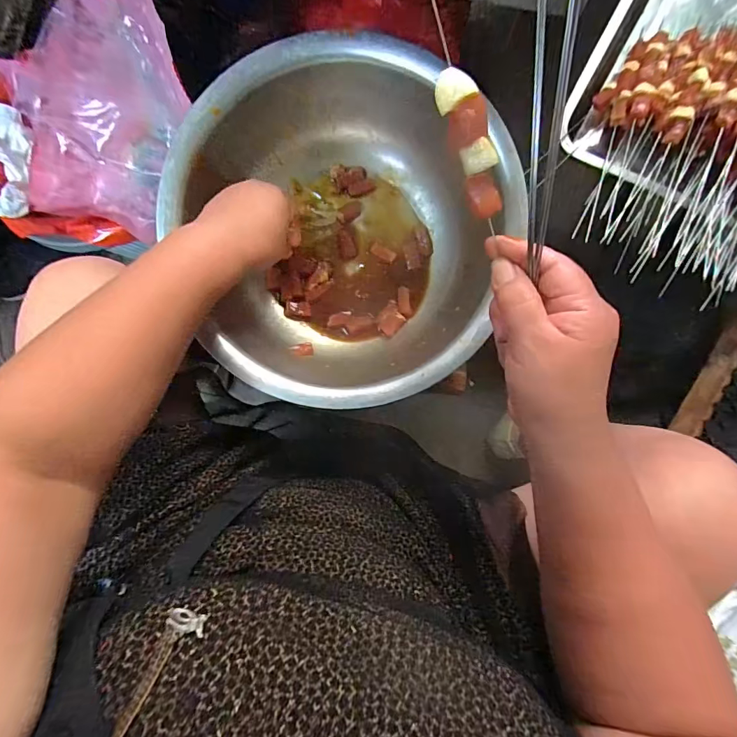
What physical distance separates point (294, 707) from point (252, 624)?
1.58 inches

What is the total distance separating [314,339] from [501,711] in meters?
0.352

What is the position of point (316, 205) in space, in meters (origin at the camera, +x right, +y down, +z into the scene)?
(-0.059, -0.185, 0.477)

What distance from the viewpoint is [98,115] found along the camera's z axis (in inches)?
18.00

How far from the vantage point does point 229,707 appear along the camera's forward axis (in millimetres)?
169

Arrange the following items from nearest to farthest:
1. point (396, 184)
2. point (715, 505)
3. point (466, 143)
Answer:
point (466, 143) → point (715, 505) → point (396, 184)

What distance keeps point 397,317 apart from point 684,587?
0.327 meters

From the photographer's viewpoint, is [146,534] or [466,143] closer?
[466,143]

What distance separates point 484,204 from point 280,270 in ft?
0.918

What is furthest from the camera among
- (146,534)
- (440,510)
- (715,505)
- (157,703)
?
(440,510)

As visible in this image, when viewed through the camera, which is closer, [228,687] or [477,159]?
[228,687]

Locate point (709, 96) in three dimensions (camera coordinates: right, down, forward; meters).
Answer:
(0.334, -0.266, 0.412)

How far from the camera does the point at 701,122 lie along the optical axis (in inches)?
16.27

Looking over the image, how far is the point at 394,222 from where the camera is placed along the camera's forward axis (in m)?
0.474

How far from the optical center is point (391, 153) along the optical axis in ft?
1.503

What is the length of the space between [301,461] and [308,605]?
0.253m

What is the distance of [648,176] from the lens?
1.426ft

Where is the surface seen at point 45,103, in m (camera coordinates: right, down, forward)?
(-0.395, -0.325, 0.516)

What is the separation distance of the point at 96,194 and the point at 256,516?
518mm

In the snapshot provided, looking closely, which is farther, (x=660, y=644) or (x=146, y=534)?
(x=146, y=534)

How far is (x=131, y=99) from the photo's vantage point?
1.702ft

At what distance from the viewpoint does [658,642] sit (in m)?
0.245

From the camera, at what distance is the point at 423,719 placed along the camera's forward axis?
189 millimetres
